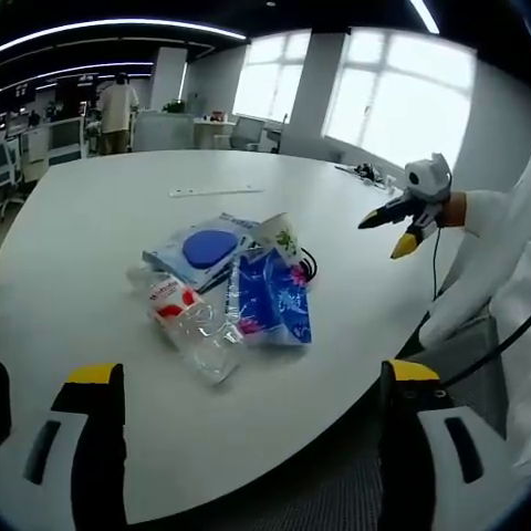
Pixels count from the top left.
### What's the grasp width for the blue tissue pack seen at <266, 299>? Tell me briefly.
10.9 cm or so.

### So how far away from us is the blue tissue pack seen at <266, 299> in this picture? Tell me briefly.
About 27.7 cm from the camera.

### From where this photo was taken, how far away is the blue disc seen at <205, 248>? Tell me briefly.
Around 37.6 cm.

